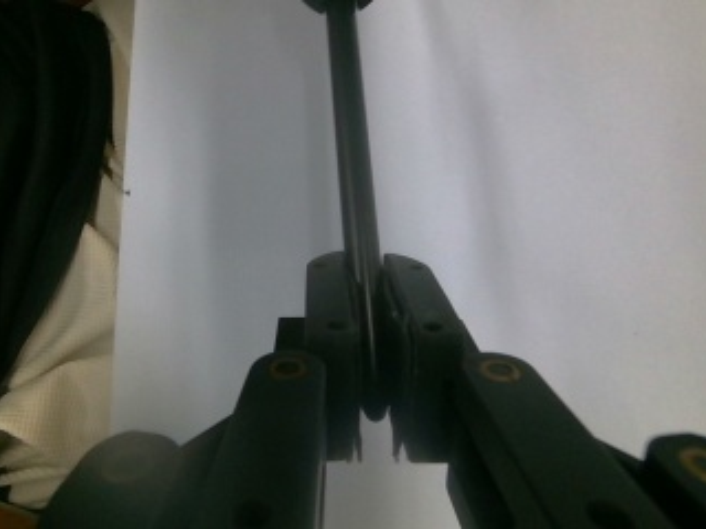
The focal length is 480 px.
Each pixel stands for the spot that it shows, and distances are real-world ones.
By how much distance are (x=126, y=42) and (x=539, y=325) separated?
0.287 metres

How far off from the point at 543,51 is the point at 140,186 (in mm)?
154

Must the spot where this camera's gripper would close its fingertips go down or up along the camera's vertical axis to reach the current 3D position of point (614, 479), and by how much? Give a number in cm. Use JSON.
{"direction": "down", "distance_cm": 1.7}

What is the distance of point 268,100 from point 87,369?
0.557 ft

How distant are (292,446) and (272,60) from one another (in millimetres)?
158

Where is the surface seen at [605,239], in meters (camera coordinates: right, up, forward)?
(0.082, 0.008, 0.161)

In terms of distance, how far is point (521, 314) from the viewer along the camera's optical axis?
163 millimetres

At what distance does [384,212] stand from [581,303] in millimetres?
71

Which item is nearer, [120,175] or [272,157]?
[272,157]

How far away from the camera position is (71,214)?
0.241m

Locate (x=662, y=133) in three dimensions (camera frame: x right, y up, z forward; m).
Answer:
(0.101, 0.043, 0.162)

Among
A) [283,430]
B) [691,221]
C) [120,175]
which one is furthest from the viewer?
[120,175]

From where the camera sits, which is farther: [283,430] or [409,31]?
[409,31]

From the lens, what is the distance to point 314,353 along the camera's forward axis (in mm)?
76

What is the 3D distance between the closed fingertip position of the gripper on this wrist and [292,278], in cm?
6.3

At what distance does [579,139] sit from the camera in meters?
0.164

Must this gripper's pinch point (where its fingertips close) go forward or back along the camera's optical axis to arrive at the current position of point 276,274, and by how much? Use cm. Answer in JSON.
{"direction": "forward", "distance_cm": 5.9}

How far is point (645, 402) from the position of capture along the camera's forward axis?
157mm

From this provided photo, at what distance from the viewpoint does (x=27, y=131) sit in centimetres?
23.7

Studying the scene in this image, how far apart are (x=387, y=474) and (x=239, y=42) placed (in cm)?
16.6

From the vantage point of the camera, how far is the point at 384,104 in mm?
172

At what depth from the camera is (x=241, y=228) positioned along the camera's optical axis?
0.174m

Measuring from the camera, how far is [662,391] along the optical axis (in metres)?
0.156

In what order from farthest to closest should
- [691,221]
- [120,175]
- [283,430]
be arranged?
[120,175], [691,221], [283,430]

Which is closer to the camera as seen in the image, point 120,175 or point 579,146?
point 579,146

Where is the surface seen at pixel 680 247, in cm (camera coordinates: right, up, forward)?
(10.4, 0.5, 15.9)

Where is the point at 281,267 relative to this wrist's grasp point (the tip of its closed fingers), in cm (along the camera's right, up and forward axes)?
(-2.7, 0.5, 5.9)
